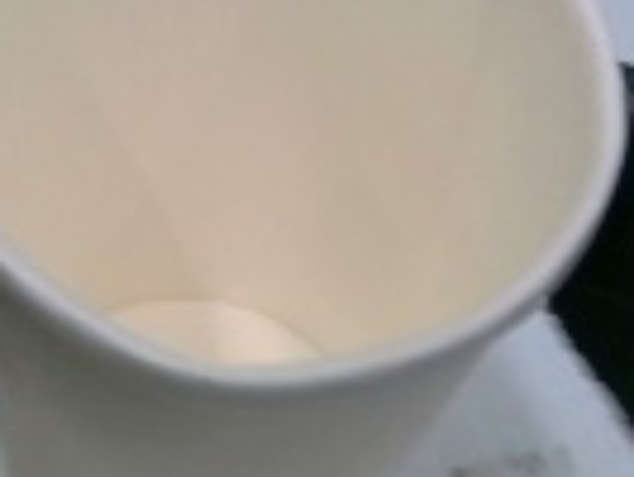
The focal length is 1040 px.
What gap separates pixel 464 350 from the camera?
0.085 m

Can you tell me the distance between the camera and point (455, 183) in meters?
0.128

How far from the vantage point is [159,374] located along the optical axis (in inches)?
3.03

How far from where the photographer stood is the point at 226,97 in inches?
6.29

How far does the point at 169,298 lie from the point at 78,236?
0.074 feet

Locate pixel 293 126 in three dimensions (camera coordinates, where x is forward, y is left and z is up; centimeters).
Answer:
(16.1, 0.4, 1.7)

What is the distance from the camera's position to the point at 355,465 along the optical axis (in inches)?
3.79

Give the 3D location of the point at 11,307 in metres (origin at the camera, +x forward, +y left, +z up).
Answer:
(0.080, 0.024, -0.006)

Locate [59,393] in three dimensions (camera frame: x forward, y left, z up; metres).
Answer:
(0.088, 0.022, -0.013)

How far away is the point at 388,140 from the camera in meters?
0.143

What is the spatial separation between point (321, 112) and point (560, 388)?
0.172 m

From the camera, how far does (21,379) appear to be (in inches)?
3.59

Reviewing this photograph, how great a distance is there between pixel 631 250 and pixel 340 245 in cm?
6.5

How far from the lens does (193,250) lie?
17.3cm

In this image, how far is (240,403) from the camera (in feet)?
0.260

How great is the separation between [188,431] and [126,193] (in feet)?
0.278

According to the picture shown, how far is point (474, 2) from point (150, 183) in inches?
2.56
